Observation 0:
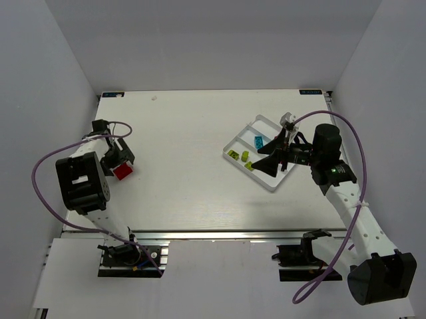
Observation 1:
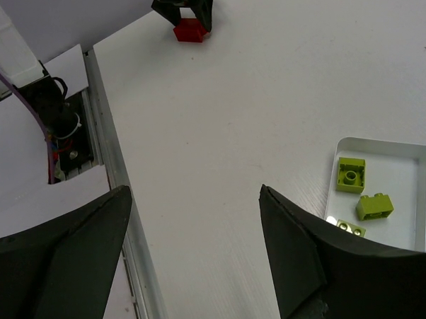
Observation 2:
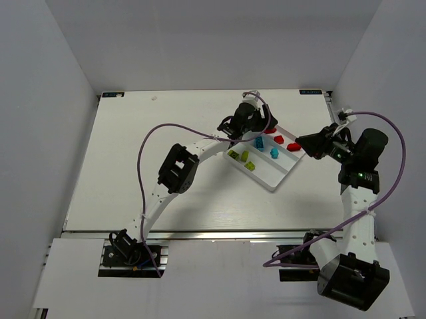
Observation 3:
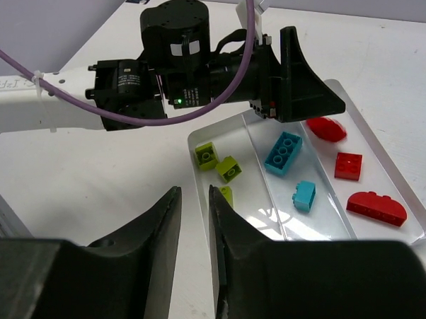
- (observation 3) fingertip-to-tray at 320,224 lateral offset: 159 millimeters right
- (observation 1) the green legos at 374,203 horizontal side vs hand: Right
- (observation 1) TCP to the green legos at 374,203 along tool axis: 86 millimeters
